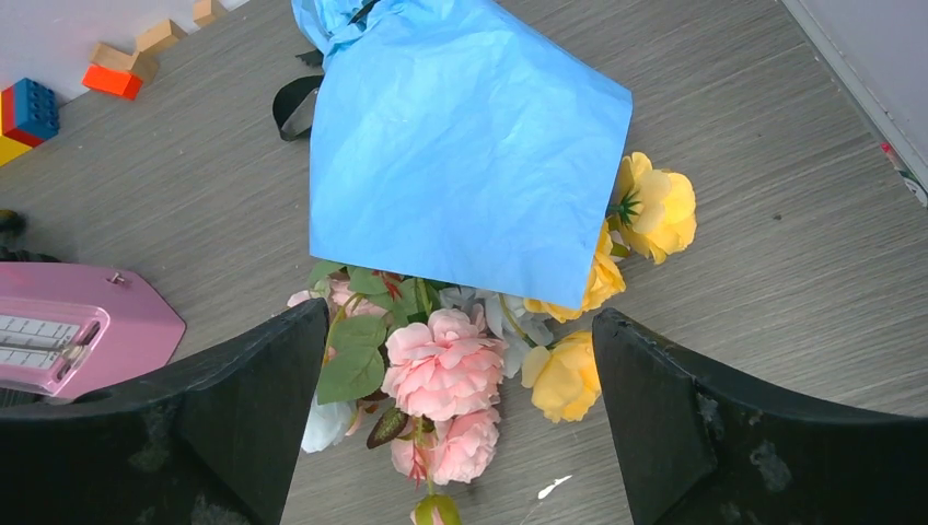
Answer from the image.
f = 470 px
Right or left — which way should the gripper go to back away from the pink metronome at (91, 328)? right
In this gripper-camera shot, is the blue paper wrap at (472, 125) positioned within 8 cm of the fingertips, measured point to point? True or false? false
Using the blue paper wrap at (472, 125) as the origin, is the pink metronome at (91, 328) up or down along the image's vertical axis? down
